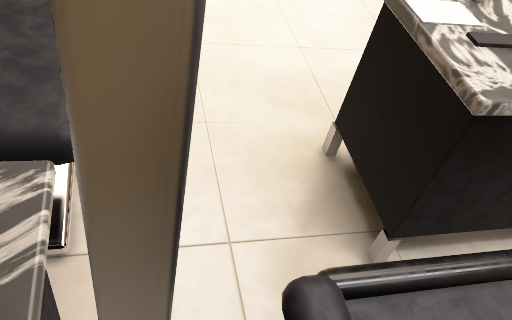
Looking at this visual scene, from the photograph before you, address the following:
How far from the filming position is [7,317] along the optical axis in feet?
1.714

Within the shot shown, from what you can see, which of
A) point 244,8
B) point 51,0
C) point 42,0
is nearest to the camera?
point 51,0

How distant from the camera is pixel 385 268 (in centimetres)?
82.8

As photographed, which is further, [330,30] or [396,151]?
[330,30]

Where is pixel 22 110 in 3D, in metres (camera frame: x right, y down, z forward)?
(-0.481, -0.102, 0.931)

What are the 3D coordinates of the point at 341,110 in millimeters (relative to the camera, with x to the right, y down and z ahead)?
(331, -192, 1748)

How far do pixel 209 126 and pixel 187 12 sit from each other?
5.843ft

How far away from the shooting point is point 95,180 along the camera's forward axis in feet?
0.525

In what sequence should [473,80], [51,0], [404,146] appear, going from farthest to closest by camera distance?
[404,146] → [473,80] → [51,0]

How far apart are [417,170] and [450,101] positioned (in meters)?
0.231

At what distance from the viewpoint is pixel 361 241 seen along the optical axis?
5.312ft

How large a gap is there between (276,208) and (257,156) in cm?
26.3

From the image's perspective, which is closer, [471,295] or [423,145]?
[471,295]

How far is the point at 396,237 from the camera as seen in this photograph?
1.452m

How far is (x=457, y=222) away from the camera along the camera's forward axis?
1464 millimetres

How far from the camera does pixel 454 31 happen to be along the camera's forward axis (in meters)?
1.122

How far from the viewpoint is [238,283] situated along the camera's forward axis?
1416 mm

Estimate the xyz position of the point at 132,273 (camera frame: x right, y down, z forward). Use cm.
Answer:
(-5.8, 5.3, 21.1)

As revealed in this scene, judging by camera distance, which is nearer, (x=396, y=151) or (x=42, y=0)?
(x=42, y=0)

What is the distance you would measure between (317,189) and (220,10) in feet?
4.405

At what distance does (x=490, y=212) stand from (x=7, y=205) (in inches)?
54.61

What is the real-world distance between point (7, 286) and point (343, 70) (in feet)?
6.818

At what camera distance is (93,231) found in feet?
0.597
